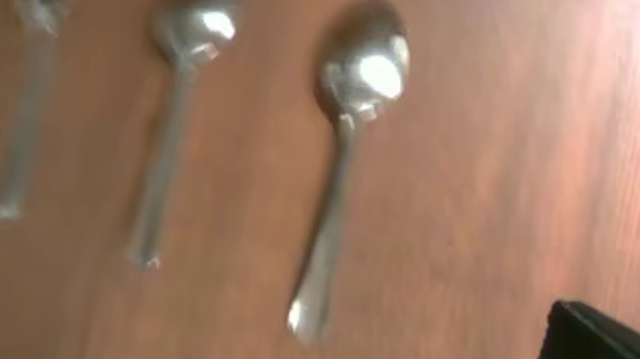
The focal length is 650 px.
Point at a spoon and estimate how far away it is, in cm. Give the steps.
Location: (365, 54)
Endpoints: (291, 328), (384, 2)
Apparent size = √((384 − 291)² + (328 − 2)²) = 339 px
Physical size ≈ 19.0 cm
Distance from the camera = focal length × physical size / apparent size = 650 × 19.0 / 339 = 36.4 cm
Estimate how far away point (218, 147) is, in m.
0.38
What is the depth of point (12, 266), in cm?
40.3
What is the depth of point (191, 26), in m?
0.39
